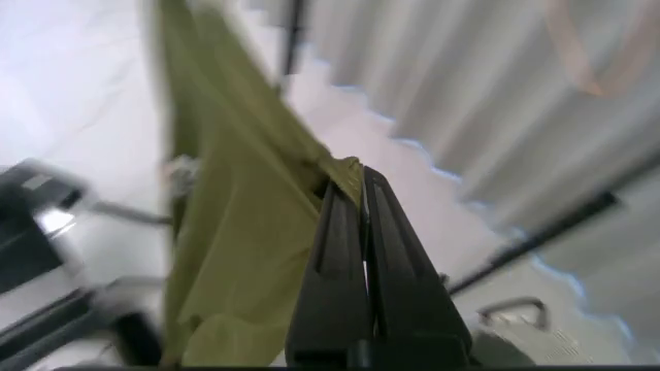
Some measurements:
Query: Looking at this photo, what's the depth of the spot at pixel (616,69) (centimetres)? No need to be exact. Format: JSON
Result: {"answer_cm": 87}
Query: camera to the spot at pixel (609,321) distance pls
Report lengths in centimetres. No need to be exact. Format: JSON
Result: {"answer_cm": 121}
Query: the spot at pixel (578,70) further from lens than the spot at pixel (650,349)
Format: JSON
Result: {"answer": false}
